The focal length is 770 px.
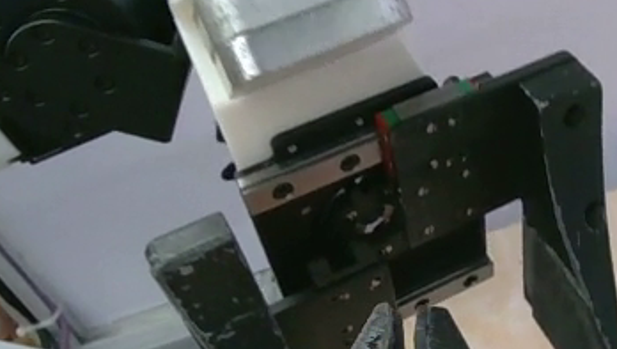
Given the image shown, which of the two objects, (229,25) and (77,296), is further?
(77,296)

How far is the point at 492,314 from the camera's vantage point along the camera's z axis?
601 millimetres

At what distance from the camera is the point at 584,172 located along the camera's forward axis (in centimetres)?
21.1

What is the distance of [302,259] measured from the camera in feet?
0.748

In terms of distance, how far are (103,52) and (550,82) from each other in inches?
5.56

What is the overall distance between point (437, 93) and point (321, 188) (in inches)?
1.62

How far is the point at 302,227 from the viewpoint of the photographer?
222 mm

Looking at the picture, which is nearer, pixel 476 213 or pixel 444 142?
pixel 444 142

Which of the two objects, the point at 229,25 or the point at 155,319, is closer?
the point at 229,25

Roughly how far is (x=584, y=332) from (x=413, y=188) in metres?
0.069

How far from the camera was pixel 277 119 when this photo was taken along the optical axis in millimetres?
201

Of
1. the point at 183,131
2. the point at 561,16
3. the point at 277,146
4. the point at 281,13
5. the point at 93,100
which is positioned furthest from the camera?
the point at 183,131

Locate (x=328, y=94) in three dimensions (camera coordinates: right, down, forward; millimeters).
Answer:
(6, -20, 199)

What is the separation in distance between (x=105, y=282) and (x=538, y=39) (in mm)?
467

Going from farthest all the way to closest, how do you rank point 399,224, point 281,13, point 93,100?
point 93,100 > point 399,224 > point 281,13

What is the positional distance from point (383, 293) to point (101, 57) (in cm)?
11.7

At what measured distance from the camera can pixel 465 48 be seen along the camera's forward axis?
0.637m

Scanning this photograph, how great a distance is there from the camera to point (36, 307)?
777 millimetres

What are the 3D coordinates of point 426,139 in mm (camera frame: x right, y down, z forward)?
(32, -10, 207)

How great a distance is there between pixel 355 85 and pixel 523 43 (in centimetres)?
47.4

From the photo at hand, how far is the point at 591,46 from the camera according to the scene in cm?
63.3

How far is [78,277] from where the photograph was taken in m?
0.773

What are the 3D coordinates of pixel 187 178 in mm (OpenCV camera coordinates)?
(-104, 4, 709)
